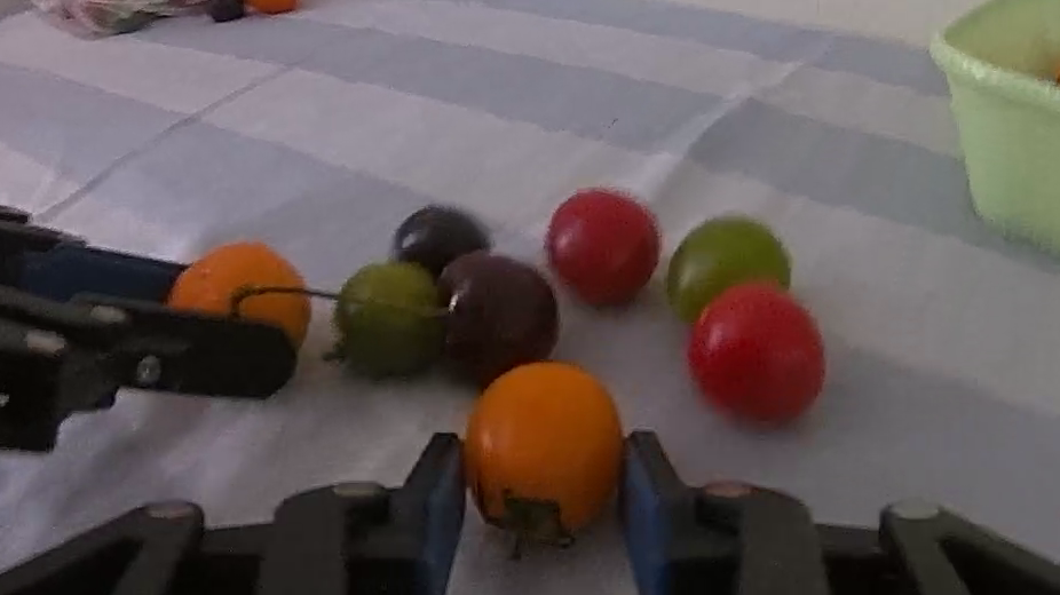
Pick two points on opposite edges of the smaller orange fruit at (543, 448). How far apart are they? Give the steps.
Actual size ~ 3.0 cm
Endpoints: (531, 542), (555, 361)
Size in pixels = sqrt((555 - 531)**2 + (542 - 361)**2) = 183 px
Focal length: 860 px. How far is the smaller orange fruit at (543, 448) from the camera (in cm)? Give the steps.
Distance = focal length * actual size / size in pixels = 860 * 3.0 / 183 = 14.1 cm
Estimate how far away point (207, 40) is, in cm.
45.0
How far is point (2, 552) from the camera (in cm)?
15.9
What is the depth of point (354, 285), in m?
0.20
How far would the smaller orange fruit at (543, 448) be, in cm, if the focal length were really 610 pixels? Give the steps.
Distance = focal length * actual size / size in pixels = 610 * 3.0 / 183 = 10.0 cm
